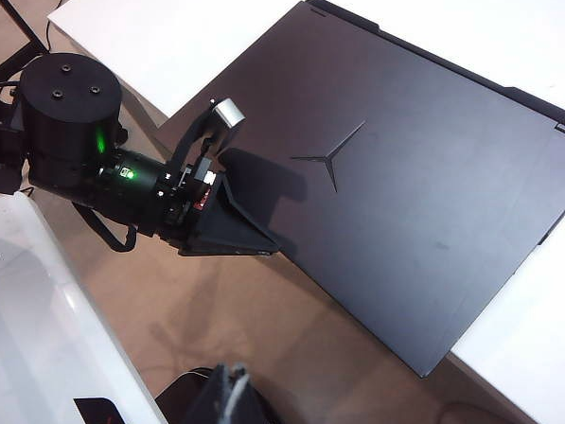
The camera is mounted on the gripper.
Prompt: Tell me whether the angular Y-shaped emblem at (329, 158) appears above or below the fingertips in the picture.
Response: The angular Y-shaped emblem at (329, 158) appears above the fingertips in the picture.

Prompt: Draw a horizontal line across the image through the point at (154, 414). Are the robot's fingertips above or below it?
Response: The robot's fingertips appear above the point at (154, 414) in the image.

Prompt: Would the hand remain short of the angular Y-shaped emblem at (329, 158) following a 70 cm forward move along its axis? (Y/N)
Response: N

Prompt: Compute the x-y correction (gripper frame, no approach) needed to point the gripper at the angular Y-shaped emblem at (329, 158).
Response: Move the gripper 6.1 cm to the right and 9.8 cm down.

